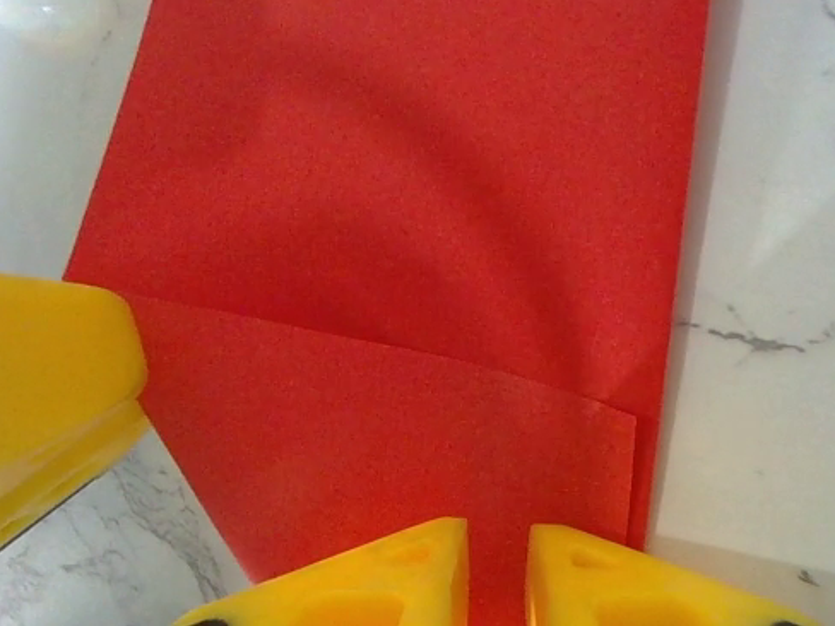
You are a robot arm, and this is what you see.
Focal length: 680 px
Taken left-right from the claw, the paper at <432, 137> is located 0.011m to the left.
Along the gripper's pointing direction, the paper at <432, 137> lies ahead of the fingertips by 0.028m.
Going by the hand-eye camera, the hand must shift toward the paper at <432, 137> up.
